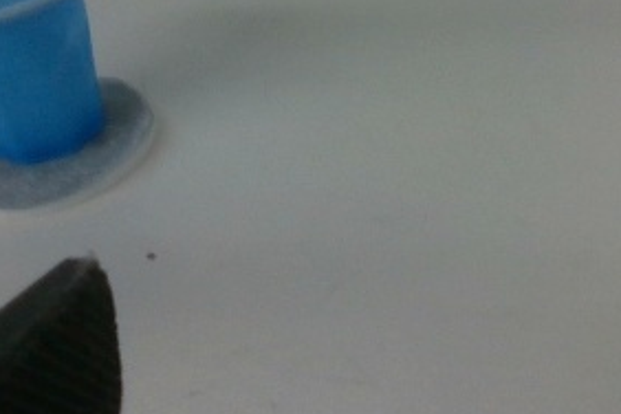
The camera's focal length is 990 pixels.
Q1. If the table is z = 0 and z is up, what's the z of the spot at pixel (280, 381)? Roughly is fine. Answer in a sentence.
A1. It's 0 cm up.

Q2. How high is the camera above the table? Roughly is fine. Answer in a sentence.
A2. The camera is at 23 cm.

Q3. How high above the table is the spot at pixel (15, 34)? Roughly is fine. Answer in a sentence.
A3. It's 7 cm up.

